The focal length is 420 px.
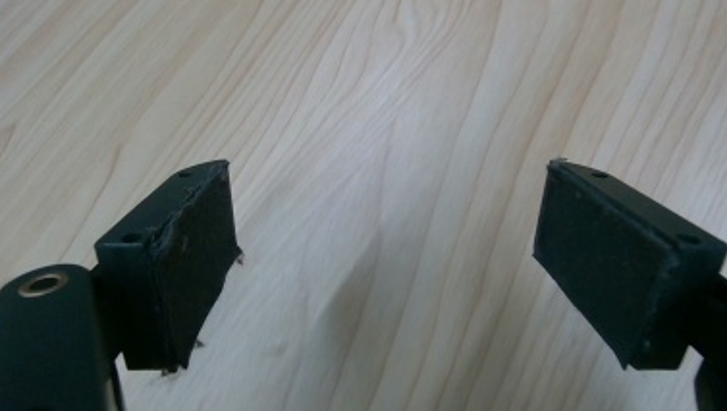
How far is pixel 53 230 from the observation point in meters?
0.16

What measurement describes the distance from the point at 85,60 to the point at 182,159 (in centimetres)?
8.6

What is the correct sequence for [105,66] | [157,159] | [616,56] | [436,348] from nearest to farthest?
[436,348]
[616,56]
[157,159]
[105,66]

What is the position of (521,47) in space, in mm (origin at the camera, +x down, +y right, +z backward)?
(-58, 58, -152)

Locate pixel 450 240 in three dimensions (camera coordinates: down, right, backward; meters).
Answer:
(0.011, 0.027, -0.132)

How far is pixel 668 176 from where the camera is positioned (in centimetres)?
12.7

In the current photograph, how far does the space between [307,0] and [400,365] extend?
0.15 meters

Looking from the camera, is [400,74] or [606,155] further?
[400,74]

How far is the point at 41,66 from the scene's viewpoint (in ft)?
0.66

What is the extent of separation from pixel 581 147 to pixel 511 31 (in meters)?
0.05

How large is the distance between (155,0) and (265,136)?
10.8 centimetres

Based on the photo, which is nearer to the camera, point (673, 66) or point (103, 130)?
point (673, 66)

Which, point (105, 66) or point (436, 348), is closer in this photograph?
point (436, 348)

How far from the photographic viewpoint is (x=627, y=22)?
148 millimetres

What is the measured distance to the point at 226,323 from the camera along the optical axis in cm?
13.6

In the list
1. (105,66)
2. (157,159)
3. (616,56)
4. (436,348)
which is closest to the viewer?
(436,348)

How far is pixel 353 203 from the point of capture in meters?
0.14

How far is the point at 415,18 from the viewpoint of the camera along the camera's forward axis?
16.7 centimetres

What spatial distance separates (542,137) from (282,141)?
0.09 meters

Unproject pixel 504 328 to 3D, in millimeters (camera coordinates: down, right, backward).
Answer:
(35, 40, -121)

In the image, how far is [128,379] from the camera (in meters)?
0.14

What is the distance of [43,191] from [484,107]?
7.06 inches

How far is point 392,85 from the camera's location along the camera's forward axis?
157mm
